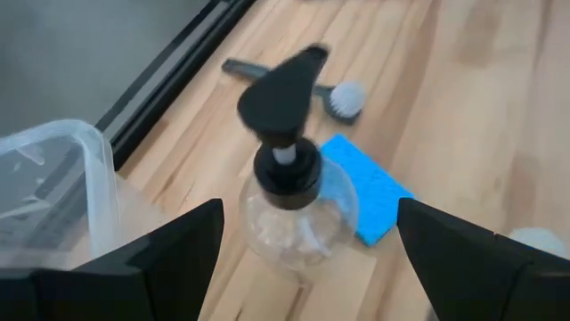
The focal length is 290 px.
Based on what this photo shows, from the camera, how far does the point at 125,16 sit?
186.6cm

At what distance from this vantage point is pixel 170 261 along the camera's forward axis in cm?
6.7

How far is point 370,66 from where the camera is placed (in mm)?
366

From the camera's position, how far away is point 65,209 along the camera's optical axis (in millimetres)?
215

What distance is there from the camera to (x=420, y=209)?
92mm

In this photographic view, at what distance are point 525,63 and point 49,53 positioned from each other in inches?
91.57

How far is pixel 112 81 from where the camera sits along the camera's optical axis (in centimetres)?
160.1

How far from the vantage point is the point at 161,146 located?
0.34 meters

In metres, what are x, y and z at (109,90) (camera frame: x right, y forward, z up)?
(-0.979, 1.570, 0.398)

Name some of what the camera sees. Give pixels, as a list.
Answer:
- small clear bottle (298, 214)

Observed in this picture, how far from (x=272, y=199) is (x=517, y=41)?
16.47 inches

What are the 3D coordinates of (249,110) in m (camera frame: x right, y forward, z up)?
(-0.011, 0.087, 0.016)

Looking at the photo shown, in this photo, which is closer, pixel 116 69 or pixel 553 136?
pixel 553 136

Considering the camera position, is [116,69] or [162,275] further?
[116,69]

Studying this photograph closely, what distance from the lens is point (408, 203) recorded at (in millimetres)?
100

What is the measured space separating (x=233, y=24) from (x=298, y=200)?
38.5 centimetres

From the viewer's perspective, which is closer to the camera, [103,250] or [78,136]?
[103,250]

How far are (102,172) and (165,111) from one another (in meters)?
0.23
